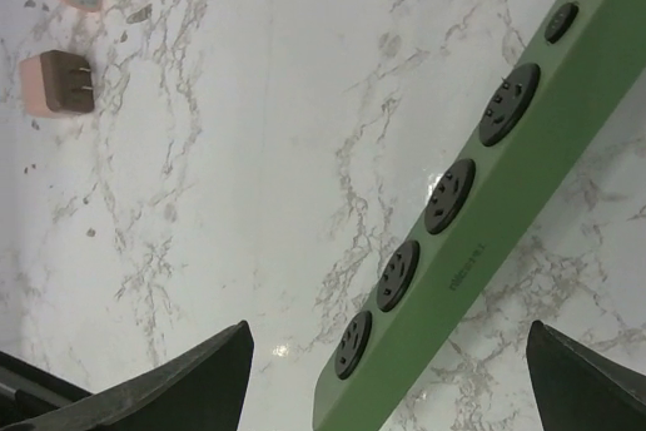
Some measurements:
If a vertical crop line were drawn between the green socket strip and the pink USB plug block at [55, 77], which side, right or left, should you keep to retain the pink USB plug block at [55, 77]? left
Would rotating the camera to the right push the green socket strip further from the centre of view? no
Swinging the camera left or right would put the pink USB plug block at [55, 77] farther from the centre of view. Which is it? right
In the OpenGL convention, where the camera looks down the negative z axis, which object has the more negative z value, the pink USB plug block at [55, 77] or the green socket strip? the pink USB plug block
